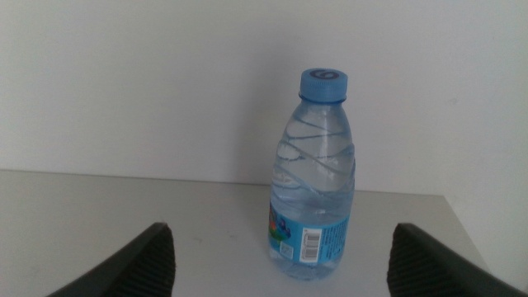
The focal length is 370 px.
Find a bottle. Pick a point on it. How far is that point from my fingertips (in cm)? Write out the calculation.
Where the fingertips would meet: pixel (284, 247), depth: about 11.9 cm
Bottle: pixel (318, 186), depth: about 27.4 cm
Ahead = object depth - fingertip depth = 27.4 - 11.9 = 15.5 cm
Right of the fingertips: about 3.3 cm
Down from the fingertips: about -0.4 cm
Straight-line distance = sqrt(ahead^2 + right^2 + down^2) = sqrt(15.5^2 + 3.3^2 + (-0.4)^2) = 15.9 cm
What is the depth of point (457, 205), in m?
0.45
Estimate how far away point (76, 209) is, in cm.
38.3
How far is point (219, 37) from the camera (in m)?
0.36
